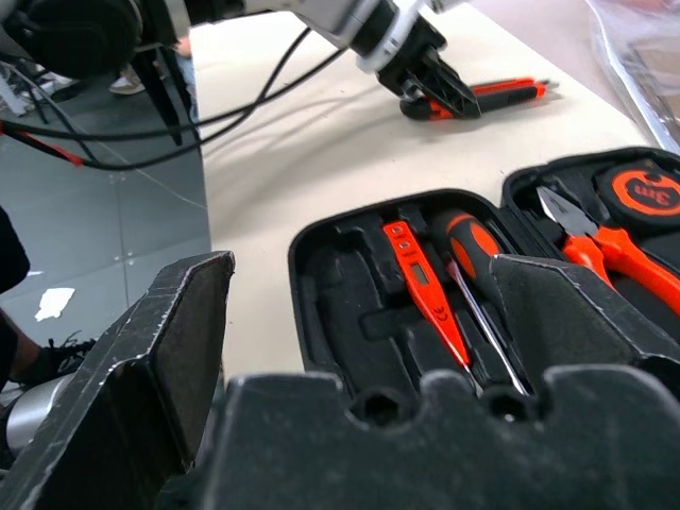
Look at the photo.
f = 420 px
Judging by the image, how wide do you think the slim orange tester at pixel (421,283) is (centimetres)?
1.8 centimetres
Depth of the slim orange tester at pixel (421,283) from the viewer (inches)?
9.6 inches
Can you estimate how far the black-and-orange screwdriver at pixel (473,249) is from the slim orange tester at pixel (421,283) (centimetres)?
3.9 centimetres
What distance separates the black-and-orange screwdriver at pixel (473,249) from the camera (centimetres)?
25.2 centimetres
